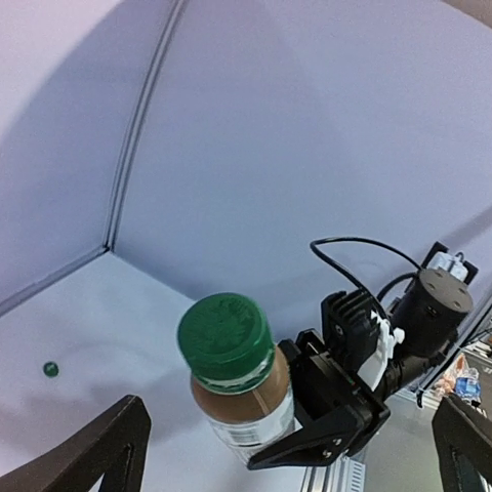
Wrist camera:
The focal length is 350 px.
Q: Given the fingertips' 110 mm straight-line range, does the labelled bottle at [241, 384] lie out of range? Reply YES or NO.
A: NO.
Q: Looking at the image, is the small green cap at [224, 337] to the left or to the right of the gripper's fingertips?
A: left
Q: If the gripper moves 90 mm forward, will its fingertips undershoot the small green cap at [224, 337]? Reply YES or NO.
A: NO.
